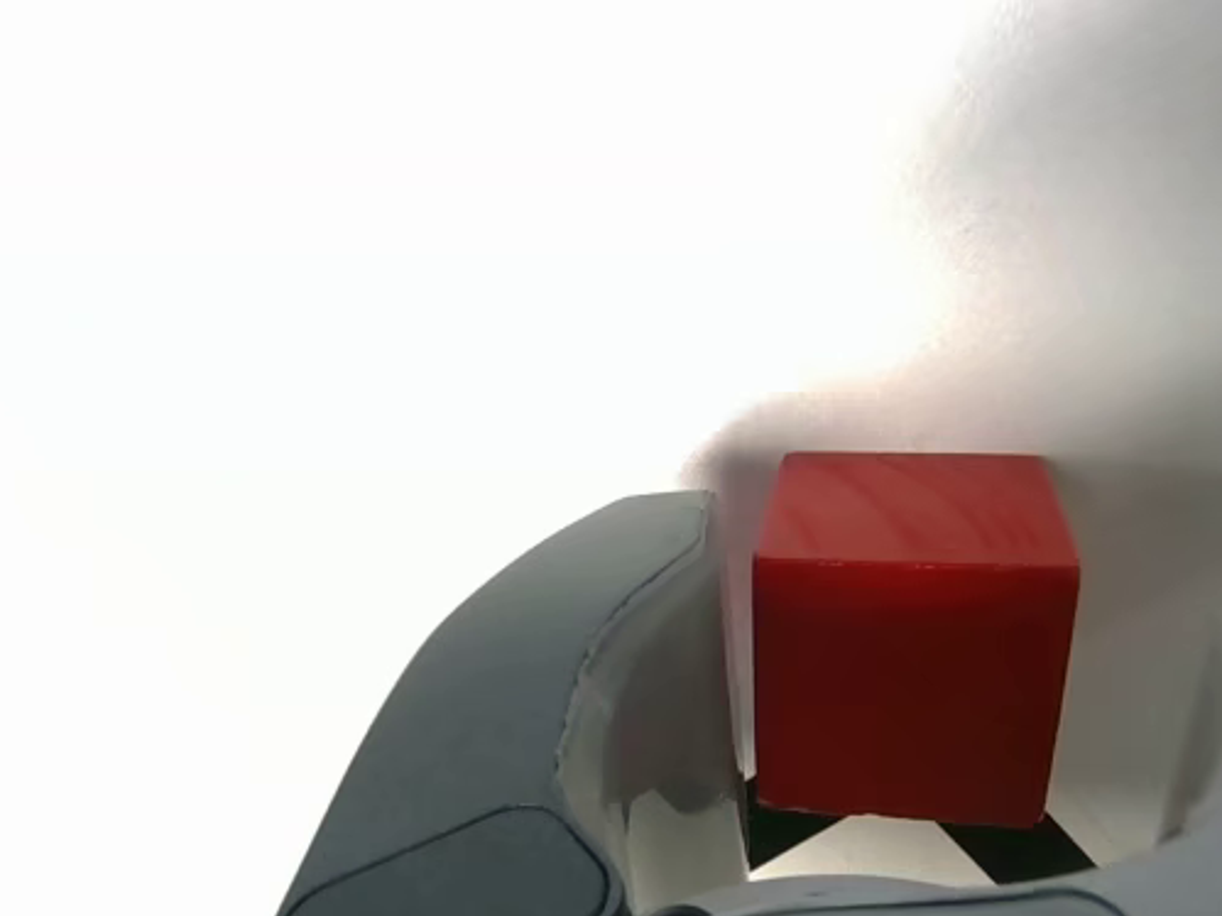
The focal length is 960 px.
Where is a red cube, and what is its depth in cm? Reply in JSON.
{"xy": [912, 574], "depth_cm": 11.1}
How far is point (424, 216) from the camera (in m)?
0.143
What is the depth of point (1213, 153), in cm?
12.2
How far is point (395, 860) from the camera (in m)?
0.073
